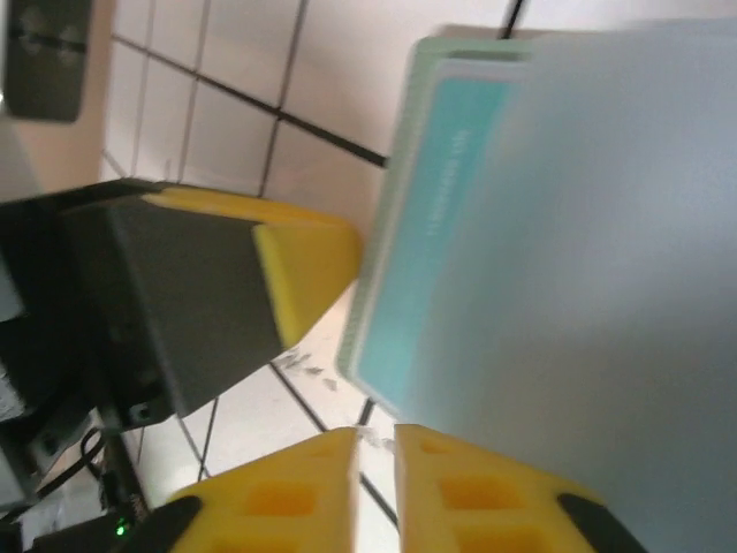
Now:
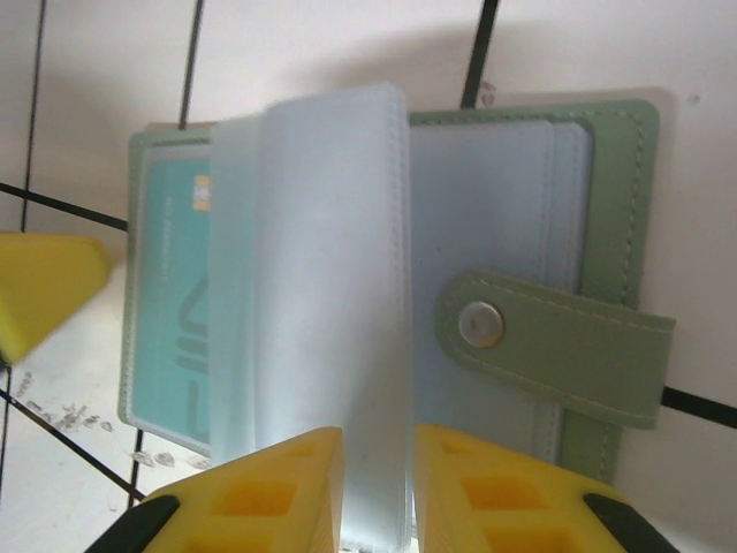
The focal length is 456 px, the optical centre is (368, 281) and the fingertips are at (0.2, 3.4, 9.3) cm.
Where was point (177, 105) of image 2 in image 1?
[502, 4]
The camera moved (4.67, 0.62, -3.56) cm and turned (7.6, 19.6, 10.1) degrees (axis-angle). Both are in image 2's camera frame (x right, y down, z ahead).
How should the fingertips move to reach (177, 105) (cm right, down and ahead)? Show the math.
In image 1: (502, 4)
Lens distortion: small
Without the rotation = (502, 4) rotated by (-7.6, -19.6, -10.1) degrees = (299, 82)
Shift in x = 299 - 177 = 122 px
Pixels from centre = 299 - 368 = -69 px
Depth = (focal length * move right - pixels from centre * move ahead) / shift = (456 * 4.67 - (-69) * (-3.56)) / 122 = (2129.52 - 245.64) / 122 = 1883.88 / 122 = 15.4 cm
Right of the camera = (x - centre x) * depth / focal length = (177 - 368) * 15.4 / 456 = -6.5 cm
Down from the camera = (y - centre y) * depth / focal length = (105 - 281) * 15.4 / 456 = -5.9 cm
Offset = (right, down, depth) - fingertips = (-6.5, -5.9, 15.4) - (0.2, 3.4, 9.3) = (-6.7, -9.3, 6.1) cm
Between the fingers? no
